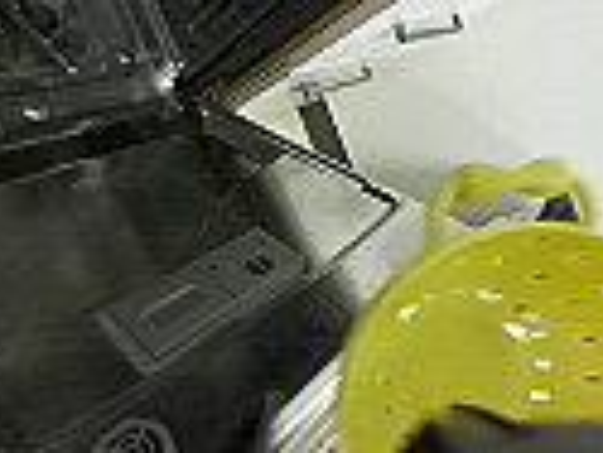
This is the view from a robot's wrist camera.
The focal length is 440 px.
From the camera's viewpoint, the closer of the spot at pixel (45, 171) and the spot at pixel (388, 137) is the spot at pixel (45, 171).
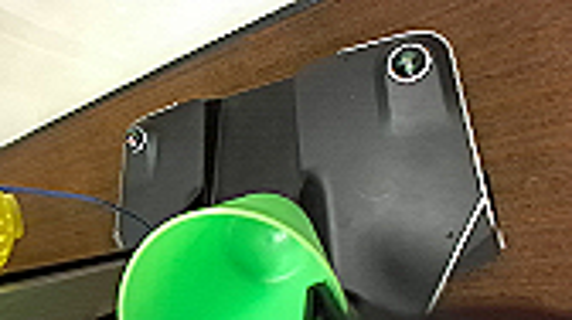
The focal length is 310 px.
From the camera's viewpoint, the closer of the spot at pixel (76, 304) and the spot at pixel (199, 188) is the spot at pixel (76, 304).
